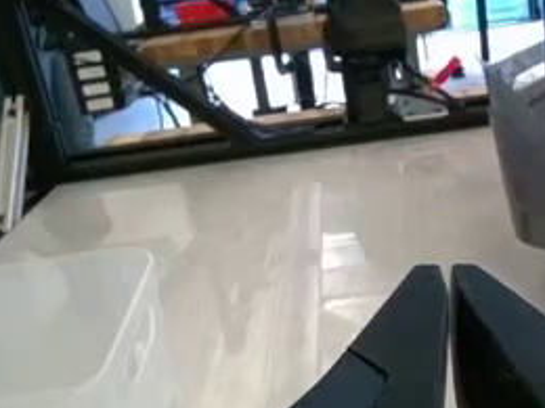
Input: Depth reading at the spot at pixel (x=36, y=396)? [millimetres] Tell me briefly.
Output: Looks like 443 millimeters.
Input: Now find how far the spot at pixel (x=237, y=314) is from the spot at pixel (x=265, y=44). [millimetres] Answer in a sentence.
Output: My estimate is 1404 millimeters.
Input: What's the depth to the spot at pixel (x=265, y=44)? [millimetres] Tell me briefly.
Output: Somewhere near 1799 millimeters.
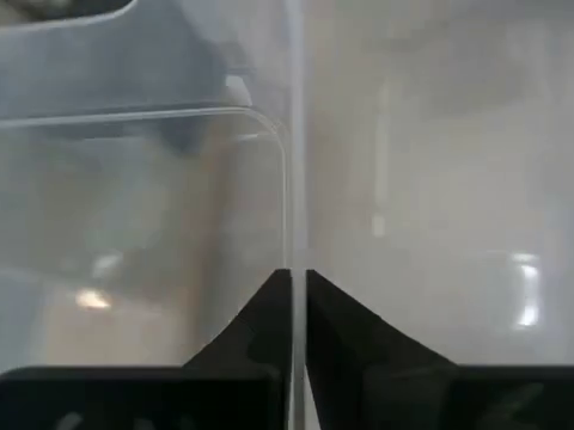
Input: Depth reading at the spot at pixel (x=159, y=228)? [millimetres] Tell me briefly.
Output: Looks like 275 millimeters.
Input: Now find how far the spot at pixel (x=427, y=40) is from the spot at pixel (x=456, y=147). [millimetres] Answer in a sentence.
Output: My estimate is 111 millimeters.
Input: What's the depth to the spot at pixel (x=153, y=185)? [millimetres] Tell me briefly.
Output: Somewhere near 274 millimeters.
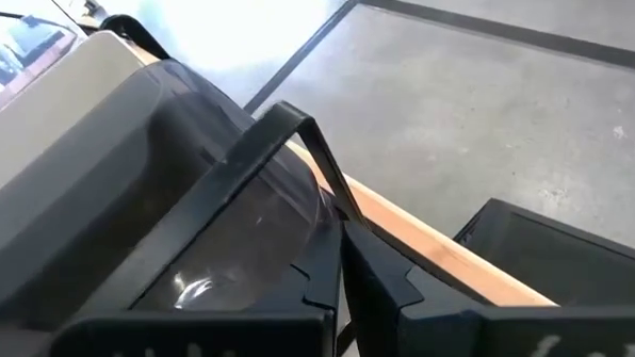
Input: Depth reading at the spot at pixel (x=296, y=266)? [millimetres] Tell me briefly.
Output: Looks like 76 millimeters.
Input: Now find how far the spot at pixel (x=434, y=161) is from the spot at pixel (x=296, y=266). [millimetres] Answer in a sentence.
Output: My estimate is 1205 millimeters.
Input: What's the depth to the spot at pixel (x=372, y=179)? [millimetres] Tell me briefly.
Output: Somewhere near 1241 millimeters.
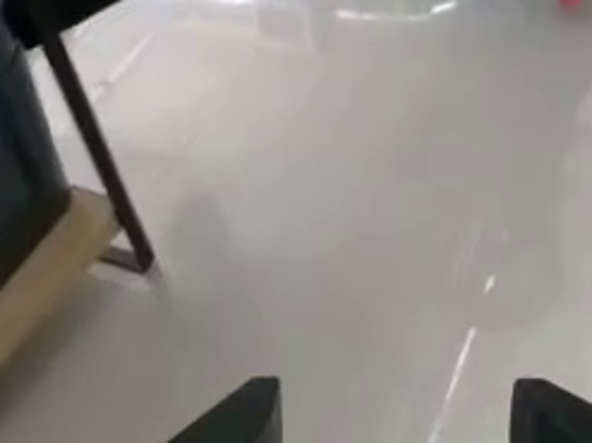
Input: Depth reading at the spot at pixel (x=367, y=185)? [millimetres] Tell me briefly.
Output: Looks like 439 millimeters.
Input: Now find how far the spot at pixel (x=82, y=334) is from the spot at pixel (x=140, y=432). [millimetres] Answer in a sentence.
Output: My estimate is 72 millimeters.
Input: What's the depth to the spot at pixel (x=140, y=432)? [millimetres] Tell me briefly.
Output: Somewhere near 350 millimeters.
